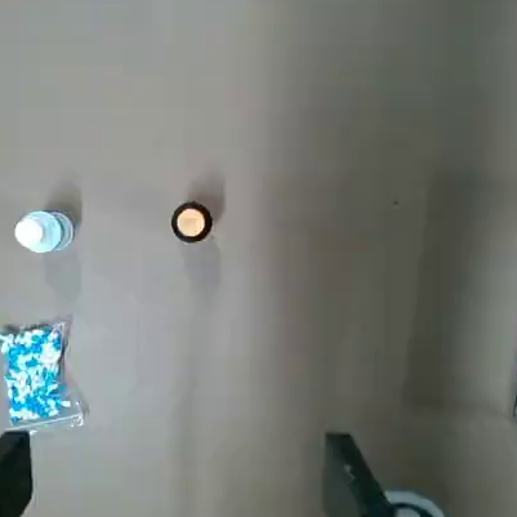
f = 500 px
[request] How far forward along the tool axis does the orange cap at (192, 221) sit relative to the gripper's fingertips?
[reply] approximately 37.9 cm
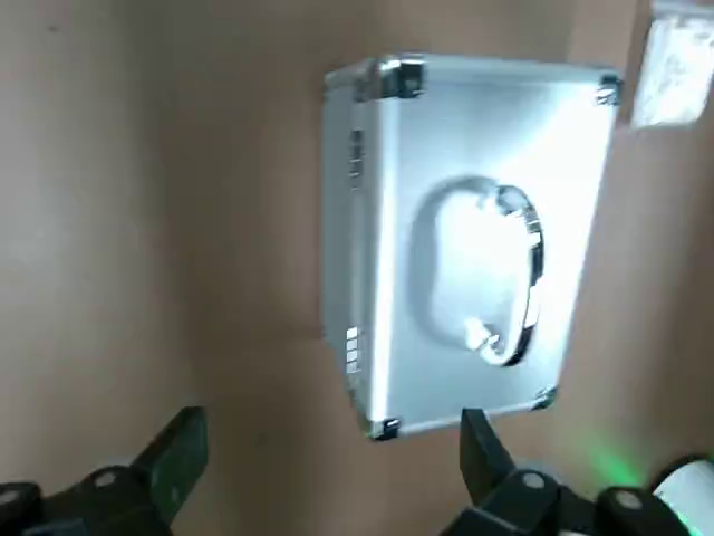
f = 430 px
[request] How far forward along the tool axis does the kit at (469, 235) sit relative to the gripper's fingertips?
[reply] approximately 11.8 cm
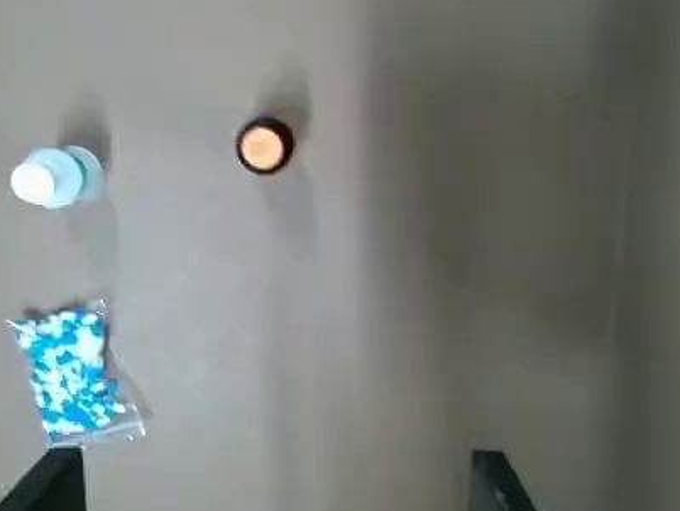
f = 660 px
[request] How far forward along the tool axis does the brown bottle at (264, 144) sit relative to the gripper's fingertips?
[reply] approximately 33.6 cm
